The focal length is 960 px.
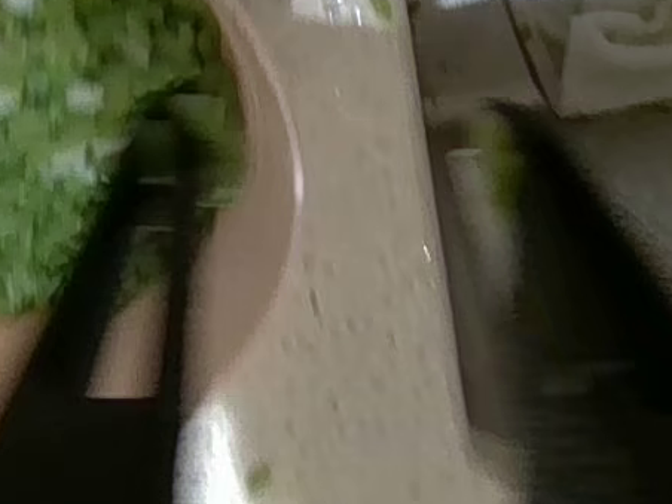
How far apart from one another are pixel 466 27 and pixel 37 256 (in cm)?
25.5

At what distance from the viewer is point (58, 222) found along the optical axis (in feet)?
0.66

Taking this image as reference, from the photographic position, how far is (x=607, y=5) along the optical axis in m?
0.40

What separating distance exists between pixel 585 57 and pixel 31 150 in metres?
0.28

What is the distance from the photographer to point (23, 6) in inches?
7.37

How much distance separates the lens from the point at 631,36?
406 millimetres

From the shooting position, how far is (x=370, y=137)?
0.21 meters

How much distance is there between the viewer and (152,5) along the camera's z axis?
0.613ft

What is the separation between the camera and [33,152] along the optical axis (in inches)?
7.71

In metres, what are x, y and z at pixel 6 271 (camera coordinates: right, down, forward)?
(-0.072, 0.004, 0.205)

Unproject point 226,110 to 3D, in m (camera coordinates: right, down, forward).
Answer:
(-0.022, -0.028, 0.190)

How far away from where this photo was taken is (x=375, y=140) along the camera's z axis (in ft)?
0.68

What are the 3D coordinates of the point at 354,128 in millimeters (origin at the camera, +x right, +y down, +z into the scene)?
(4, -27, 204)

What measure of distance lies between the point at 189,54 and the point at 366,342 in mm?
81

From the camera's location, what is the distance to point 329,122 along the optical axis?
203mm
